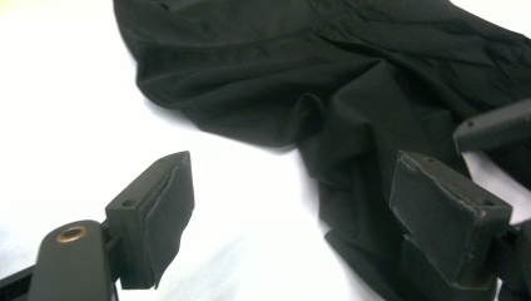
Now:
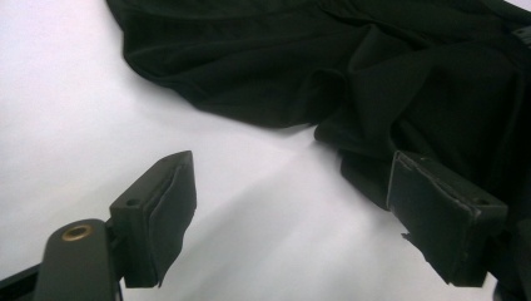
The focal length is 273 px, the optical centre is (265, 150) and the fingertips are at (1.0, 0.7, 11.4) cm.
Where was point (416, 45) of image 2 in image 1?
[403, 68]
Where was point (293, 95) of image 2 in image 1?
[287, 117]
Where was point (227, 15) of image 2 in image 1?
[230, 42]
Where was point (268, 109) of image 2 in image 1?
[265, 129]
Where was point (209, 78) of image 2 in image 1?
[213, 102]
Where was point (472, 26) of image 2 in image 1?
[456, 47]
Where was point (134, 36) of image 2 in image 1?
[147, 66]
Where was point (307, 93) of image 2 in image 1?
[298, 115]
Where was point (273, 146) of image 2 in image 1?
[270, 161]
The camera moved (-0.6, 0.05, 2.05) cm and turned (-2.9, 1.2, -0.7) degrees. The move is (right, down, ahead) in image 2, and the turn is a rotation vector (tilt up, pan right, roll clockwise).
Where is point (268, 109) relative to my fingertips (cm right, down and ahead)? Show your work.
In image 1: (265, 129)
Lens distortion: small
With the camera's turn undone = (265, 129) rotated by (2.9, -1.2, 0.7) degrees = (260, 115)
Shift in x = 260 − 268 = -8 px, too small to triangulate
Depth by eye ≈ 15.6 cm
Right of the camera = (x − centre x) × depth ÷ focal length = (268 − 265) × 15.6 ÷ 273 = 0.2 cm
Down from the camera = (y − centre y) × depth ÷ focal length = (109 − 150) × 15.6 ÷ 273 = -2.3 cm
From the fingertips = (right, down, depth) − fingertips = (0.2, -2.3, 15.6) − (1.0, 0.7, 11.4) = (-0.8, -3.0, 4.2) cm
Between the fingers? no
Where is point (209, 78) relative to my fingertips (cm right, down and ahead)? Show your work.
In image 1: (213, 102)
Lens distortion: small
With the camera's turn undone = (213, 102) rotated by (2.9, -1.2, 0.7) degrees = (207, 87)
Shift in y = 87 − 78 = 9 px, too small to triangulate
Depth by eye ≈ 15.6 cm
Right of the camera = (x − centre x) × depth ÷ focal length = (209 − 265) × 15.6 ÷ 273 = -3.2 cm
Down from the camera = (y − centre y) × depth ÷ focal length = (78 − 150) × 15.6 ÷ 273 = -4.1 cm
From the fingertips = (right, down, depth) − fingertips = (-3.2, -4.1, 15.6) − (1.0, 0.7, 11.4) = (-4.2, -4.8, 4.2) cm
Between the fingers? no
